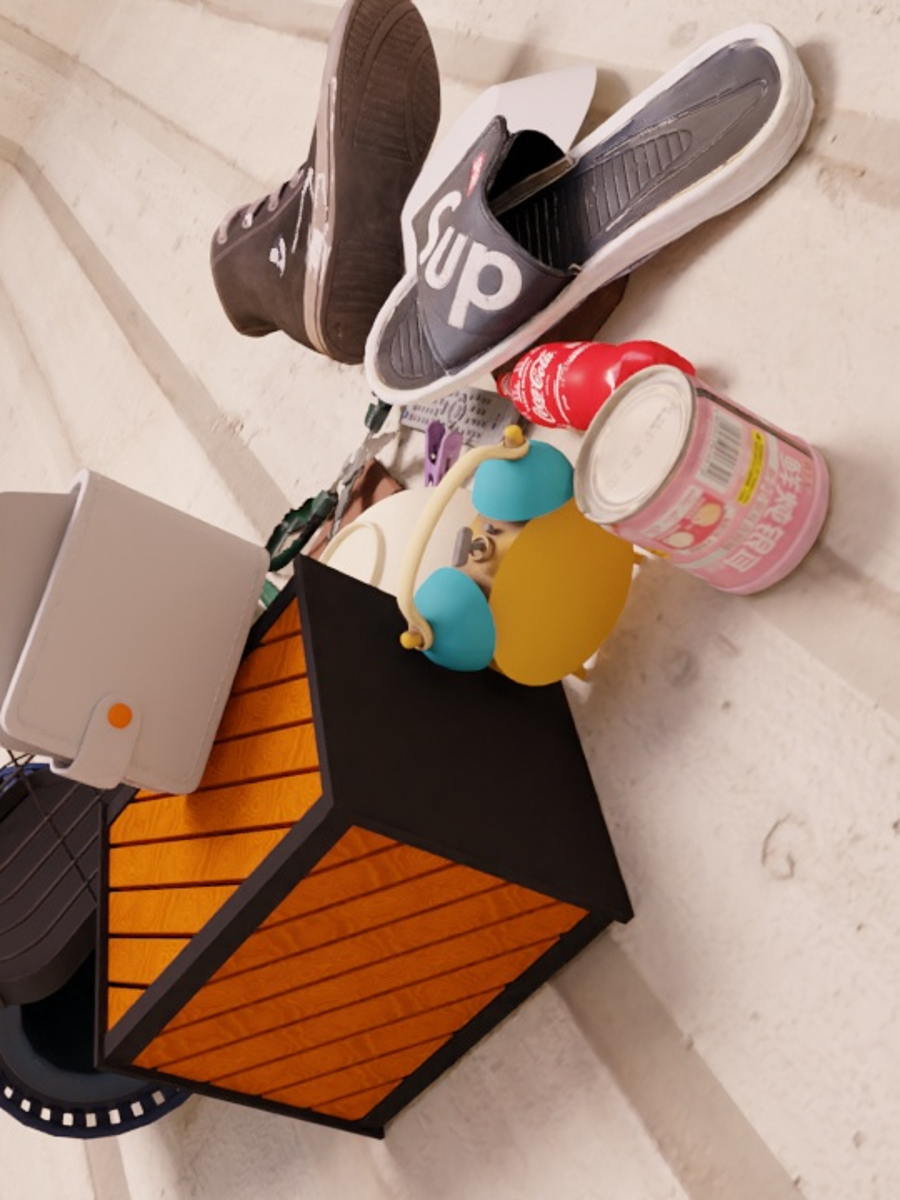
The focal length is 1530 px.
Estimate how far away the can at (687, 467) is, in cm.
59.0
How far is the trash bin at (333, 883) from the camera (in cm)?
64.8
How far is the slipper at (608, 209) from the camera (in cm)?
75.0
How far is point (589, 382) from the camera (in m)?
0.706
